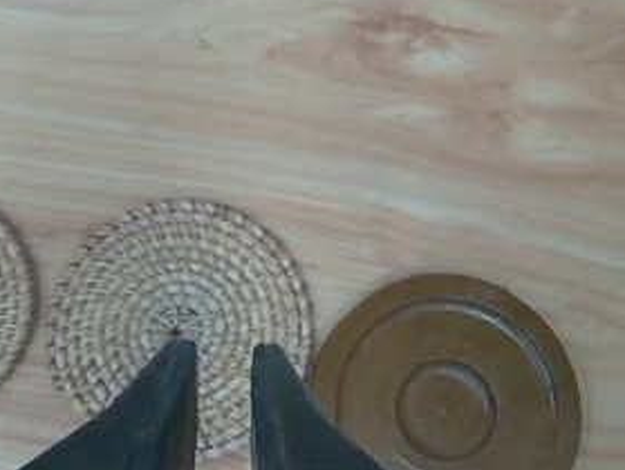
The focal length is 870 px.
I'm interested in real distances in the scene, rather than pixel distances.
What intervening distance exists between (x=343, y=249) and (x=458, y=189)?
0.056m

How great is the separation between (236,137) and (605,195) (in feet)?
0.531

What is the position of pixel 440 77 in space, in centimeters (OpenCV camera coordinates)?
(5.6, -6.9, 38.9)

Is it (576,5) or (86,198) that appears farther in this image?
(576,5)

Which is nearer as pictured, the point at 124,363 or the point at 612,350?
the point at 124,363

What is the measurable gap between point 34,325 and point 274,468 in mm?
282

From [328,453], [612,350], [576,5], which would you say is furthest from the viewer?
[576,5]

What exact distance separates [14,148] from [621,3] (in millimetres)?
278

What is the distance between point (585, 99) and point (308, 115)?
12.4 centimetres

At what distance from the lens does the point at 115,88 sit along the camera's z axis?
0.374 meters

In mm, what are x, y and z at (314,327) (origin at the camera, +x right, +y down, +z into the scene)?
(0, 38, 361)

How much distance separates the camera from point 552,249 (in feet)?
1.238

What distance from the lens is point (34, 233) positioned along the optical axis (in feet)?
1.175

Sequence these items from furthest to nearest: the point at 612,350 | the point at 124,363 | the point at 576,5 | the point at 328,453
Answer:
the point at 576,5 > the point at 612,350 > the point at 124,363 > the point at 328,453

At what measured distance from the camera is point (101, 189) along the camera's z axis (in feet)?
1.197

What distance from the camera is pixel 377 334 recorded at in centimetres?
35.4

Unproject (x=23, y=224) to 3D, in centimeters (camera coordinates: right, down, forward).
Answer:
(-12.1, -0.4, 35.9)

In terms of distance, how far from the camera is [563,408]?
1.155 feet

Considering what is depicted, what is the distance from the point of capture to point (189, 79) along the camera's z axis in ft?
1.241

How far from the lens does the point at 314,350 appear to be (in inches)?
14.14

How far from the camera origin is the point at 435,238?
14.72 inches

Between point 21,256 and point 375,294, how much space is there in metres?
0.146
